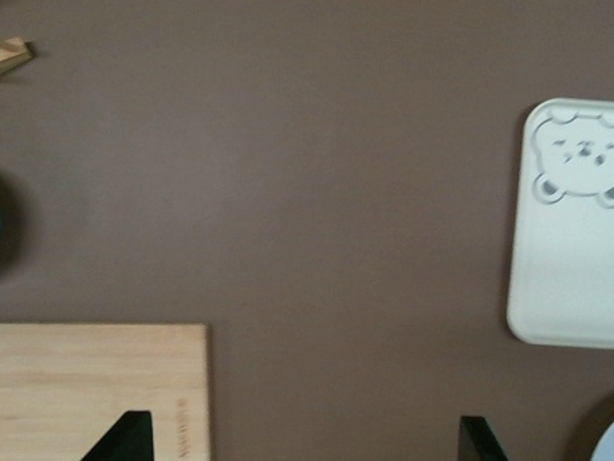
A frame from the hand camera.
The spot at pixel (x=162, y=402) has a depth from the camera of 0.581 m.
The Euclidean distance from the spot at pixel (x=162, y=402) to the spot at pixel (x=333, y=418) measures 0.191 m.
The spot at pixel (x=109, y=106) appears at a camera distance of 0.589 m.
The spot at pixel (x=266, y=231) lies at roughly 0.581 m from the camera.
Measured from the camera, the spot at pixel (x=333, y=418) is 0.582 m away.
The spot at pixel (x=267, y=178) sits 0.579 m from the camera.
The distance between the camera and the spot at pixel (x=32, y=121) comes out to 0.596 m.
